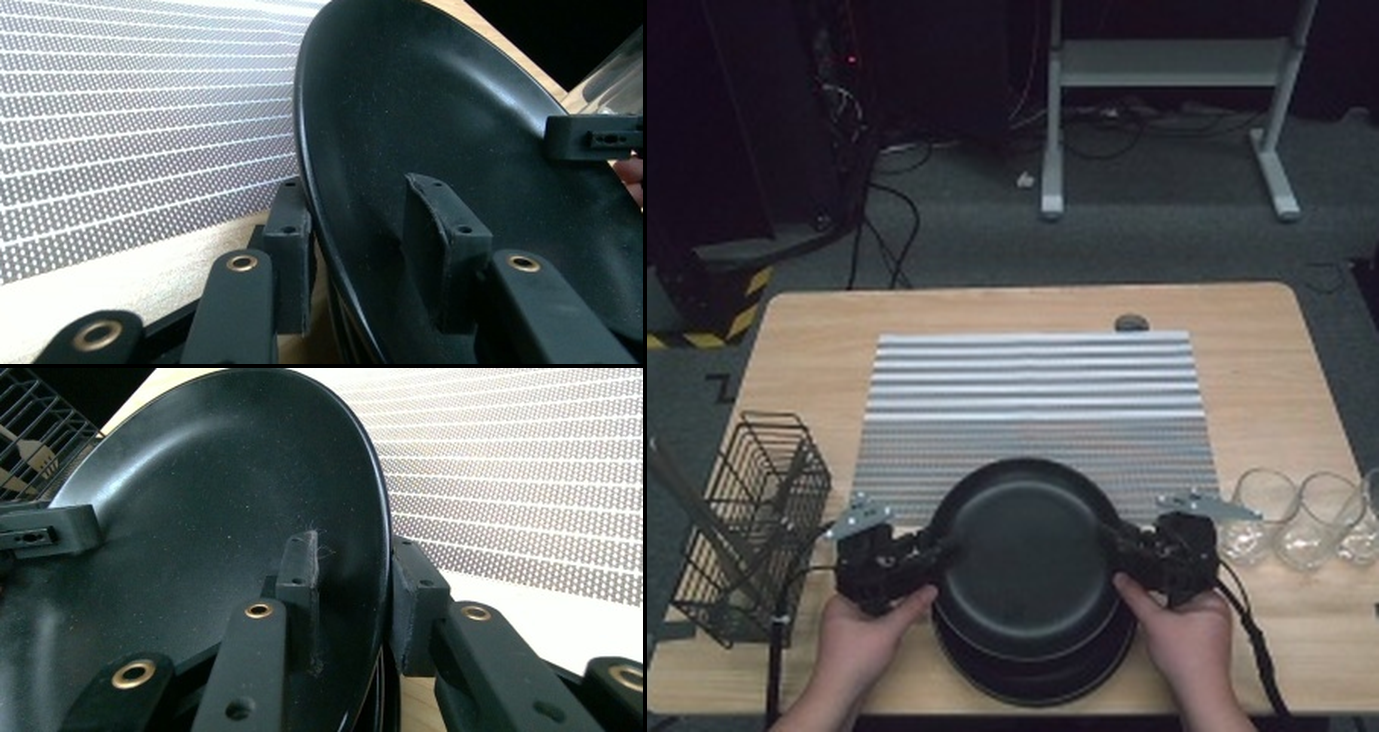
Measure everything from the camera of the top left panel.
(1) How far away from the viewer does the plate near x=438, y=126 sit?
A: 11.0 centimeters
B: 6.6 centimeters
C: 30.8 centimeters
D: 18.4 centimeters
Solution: D
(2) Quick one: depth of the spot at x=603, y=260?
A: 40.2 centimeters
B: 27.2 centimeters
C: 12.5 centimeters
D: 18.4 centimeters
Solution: D
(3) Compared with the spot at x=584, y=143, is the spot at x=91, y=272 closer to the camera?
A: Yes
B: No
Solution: A
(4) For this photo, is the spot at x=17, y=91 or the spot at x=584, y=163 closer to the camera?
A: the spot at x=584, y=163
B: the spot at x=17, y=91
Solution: B
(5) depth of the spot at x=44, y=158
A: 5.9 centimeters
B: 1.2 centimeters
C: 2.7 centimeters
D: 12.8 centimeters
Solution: D
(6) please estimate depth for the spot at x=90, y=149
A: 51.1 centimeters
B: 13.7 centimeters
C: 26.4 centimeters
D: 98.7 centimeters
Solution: B
